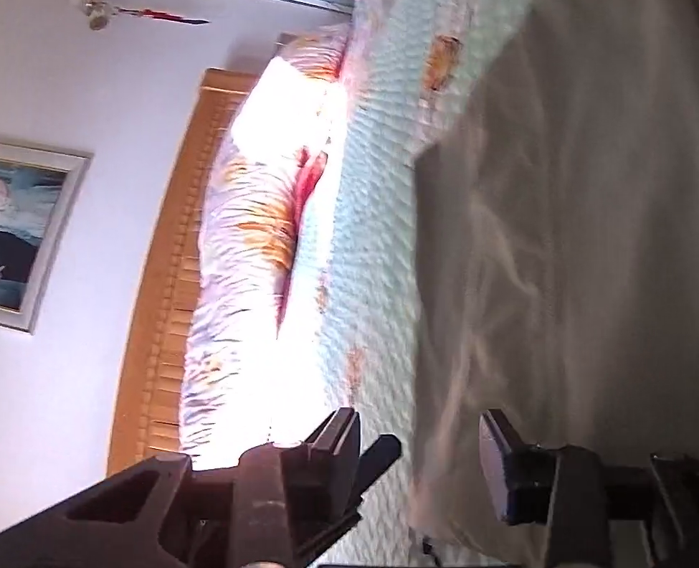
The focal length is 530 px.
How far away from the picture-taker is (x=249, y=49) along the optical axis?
236.1cm

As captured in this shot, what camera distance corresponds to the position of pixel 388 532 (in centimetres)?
35.7

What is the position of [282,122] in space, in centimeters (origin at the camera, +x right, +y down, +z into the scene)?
(-20.1, -46.5, 149.6)

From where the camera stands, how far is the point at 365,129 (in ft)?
2.795

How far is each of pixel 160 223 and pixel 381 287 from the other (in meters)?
1.472

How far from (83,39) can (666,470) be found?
9.077 ft

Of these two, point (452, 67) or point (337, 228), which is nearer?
point (452, 67)

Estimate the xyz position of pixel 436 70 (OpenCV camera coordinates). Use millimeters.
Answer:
(76, -197, 461)

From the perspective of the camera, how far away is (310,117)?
155.6 centimetres

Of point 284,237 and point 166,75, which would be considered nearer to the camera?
point 284,237

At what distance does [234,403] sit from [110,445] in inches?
24.92

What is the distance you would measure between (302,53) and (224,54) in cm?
85.6

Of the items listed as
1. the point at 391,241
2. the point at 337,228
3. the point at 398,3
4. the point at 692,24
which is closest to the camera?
the point at 692,24

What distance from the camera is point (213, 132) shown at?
76.64 inches

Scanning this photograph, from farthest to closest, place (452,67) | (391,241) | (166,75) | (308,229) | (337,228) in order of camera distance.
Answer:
(166,75)
(308,229)
(337,228)
(391,241)
(452,67)

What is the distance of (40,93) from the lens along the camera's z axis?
6.588ft

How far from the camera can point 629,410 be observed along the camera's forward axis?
12.2 centimetres

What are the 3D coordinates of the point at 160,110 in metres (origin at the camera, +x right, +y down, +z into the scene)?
(-0.826, -0.738, 2.120)

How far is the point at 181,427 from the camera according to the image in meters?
1.261

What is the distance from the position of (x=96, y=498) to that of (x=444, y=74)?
430 mm

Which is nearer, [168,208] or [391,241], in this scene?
[391,241]

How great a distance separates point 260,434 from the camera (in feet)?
3.947

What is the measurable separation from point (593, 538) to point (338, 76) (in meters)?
1.697
